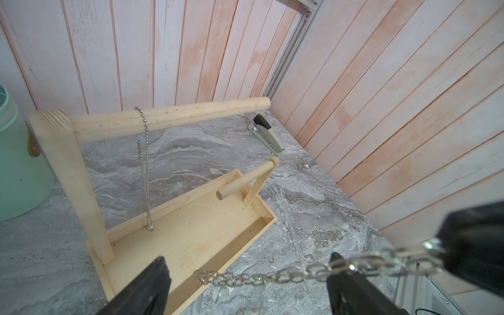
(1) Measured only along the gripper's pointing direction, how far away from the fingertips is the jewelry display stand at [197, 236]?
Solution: approximately 17.8 cm
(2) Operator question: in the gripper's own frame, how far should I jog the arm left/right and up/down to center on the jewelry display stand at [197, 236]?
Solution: left 9.7 cm, down 18.6 cm
